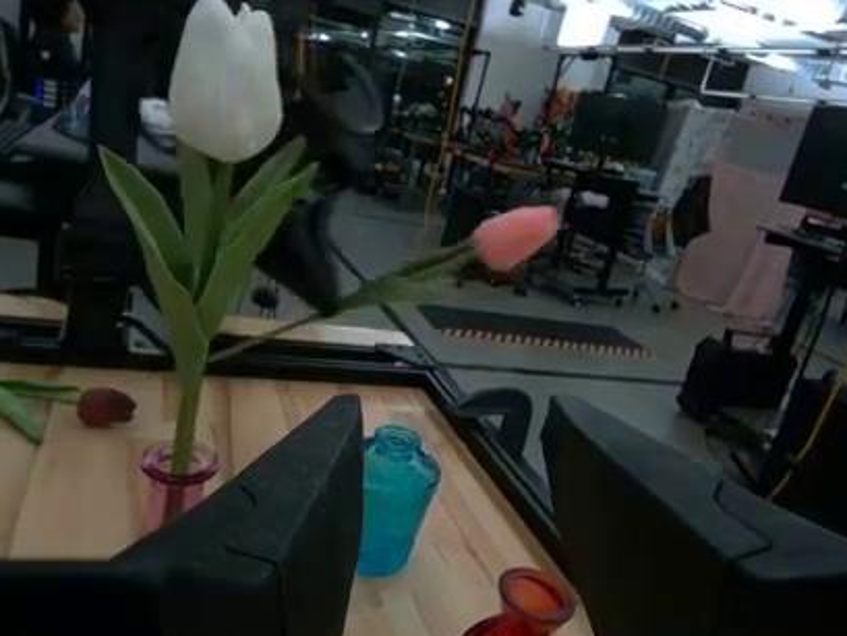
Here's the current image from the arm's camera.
Viewed in portrait after a clockwise quarter-turn, does the pink vase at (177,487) lie toward the bottom or top? -> top
If the pink vase were moved across to the opposite side of the gripper, which way would it go in the image, right or left? -> right
